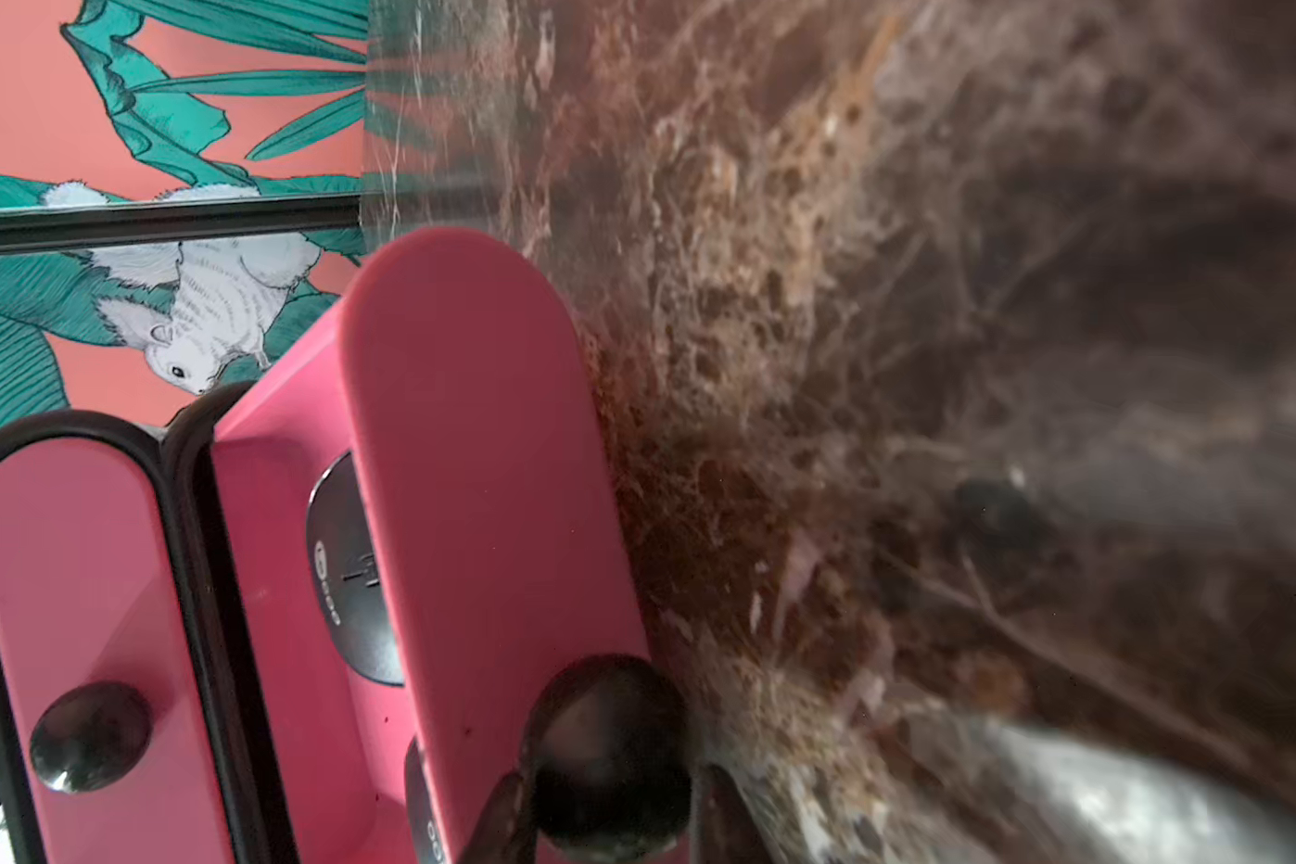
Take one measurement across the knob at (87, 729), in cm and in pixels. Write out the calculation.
True size ~ 3.0 cm
Opposite edges: (74, 689), (106, 785)
Size in the image = sqrt((106 - 74)**2 + (785 - 689)**2) = 101 px
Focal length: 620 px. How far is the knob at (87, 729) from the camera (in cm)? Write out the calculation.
Depth = focal length * true size / size in the image = 620 * 3.0 / 101 = 18.4 cm
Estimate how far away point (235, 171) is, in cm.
64.3
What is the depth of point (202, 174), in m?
0.643
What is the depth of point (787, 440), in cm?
9.6
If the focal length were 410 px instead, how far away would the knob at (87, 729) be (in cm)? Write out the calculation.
Depth = focal length * true size / size in the image = 410 * 3.0 / 101 = 12.2 cm
